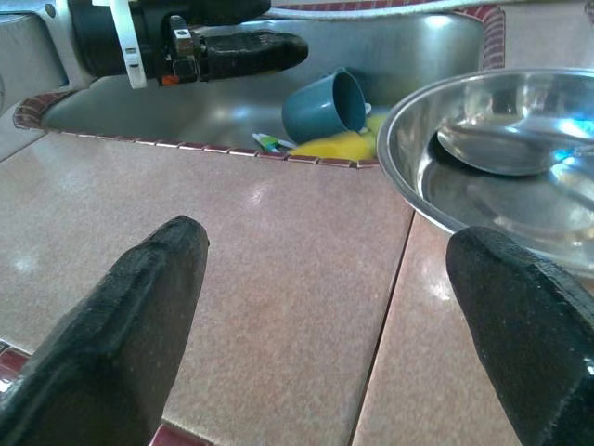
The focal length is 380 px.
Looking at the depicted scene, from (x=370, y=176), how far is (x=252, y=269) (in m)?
0.083

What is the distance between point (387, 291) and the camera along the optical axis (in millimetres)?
147

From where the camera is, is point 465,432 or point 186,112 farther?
point 186,112

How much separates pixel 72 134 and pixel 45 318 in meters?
0.189

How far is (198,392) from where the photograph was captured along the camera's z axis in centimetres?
12.8

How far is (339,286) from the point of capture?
5.98 inches

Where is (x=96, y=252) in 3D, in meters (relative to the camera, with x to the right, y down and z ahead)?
(-0.103, 0.018, 0.190)

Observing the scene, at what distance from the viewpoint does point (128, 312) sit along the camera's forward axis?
6.1 centimetres

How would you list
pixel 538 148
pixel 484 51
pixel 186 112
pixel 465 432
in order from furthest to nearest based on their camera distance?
pixel 186 112 → pixel 484 51 → pixel 538 148 → pixel 465 432

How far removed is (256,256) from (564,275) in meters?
0.122

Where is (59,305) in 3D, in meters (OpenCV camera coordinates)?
(-0.107, 0.039, 0.167)

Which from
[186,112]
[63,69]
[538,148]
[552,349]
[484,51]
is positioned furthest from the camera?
[186,112]

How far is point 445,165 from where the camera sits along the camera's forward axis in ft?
0.644

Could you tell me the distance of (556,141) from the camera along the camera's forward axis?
18.8 cm

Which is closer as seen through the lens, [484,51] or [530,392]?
[530,392]

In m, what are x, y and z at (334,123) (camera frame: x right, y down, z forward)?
(0.044, -0.114, 0.451)

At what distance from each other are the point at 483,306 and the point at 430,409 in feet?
0.160

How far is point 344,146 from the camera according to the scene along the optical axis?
0.431 meters

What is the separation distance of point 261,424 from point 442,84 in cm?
18.6

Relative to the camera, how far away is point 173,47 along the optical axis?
0.739ft

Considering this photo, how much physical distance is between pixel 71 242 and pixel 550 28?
1.296ft

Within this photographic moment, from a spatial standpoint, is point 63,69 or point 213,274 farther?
point 63,69

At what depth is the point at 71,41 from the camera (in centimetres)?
20.9
